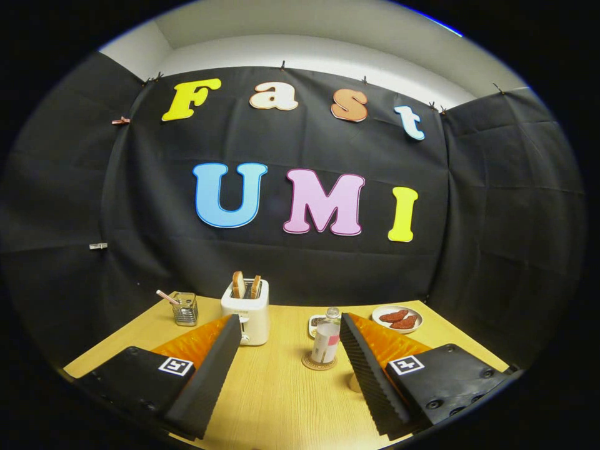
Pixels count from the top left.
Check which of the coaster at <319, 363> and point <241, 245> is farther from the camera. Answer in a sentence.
It's point <241, 245>.
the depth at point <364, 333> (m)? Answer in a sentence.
The depth is 0.105 metres.
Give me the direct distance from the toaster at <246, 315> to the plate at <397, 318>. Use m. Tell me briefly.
Around 0.528 metres.
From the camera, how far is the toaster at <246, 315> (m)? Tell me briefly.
Roughly 0.434 metres from the viewpoint.
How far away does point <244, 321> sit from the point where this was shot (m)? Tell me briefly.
About 0.424 metres from the camera.
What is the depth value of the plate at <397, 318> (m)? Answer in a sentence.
Its depth is about 0.606 metres.
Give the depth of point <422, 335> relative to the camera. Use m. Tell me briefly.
About 0.495 metres.
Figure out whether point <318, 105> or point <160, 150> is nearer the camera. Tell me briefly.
Point <160, 150>.
